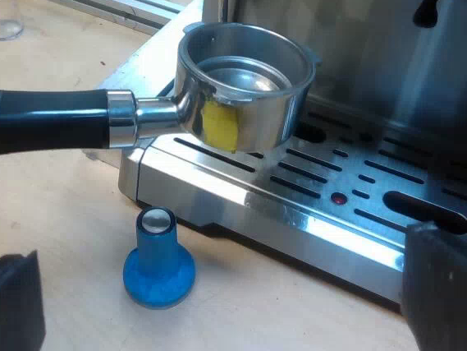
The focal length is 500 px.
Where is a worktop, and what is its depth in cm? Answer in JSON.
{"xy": [65, 228], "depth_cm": 38.7}
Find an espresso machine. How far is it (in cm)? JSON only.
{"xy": [352, 54], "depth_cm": 37.7}
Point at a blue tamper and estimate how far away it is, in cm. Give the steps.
Position in the image: (156, 273)
Endpoints: (131, 251), (194, 268)
Size in the image = √((194 − 131)² + (268 − 251)²) = 65 px
Physical size ≈ 4.7 cm
Depth = focal length × physical size / size in the image = 500 × 4.7 / 65 = 36.2 cm
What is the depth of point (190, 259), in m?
0.357
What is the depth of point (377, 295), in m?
0.356
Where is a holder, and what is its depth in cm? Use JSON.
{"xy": [245, 97], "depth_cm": 19.5}
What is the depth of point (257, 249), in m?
0.379
